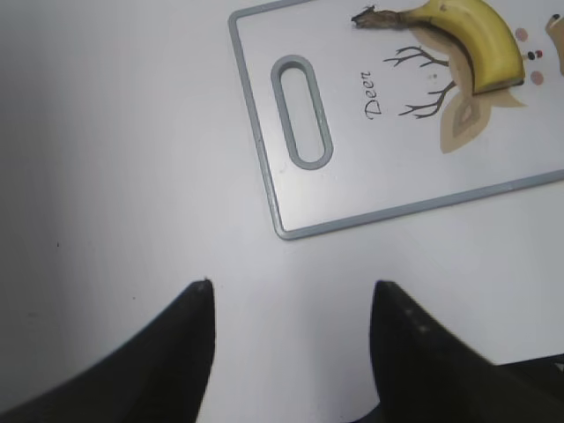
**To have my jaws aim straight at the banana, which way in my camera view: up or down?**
up

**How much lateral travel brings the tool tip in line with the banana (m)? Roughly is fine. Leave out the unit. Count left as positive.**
-0.15

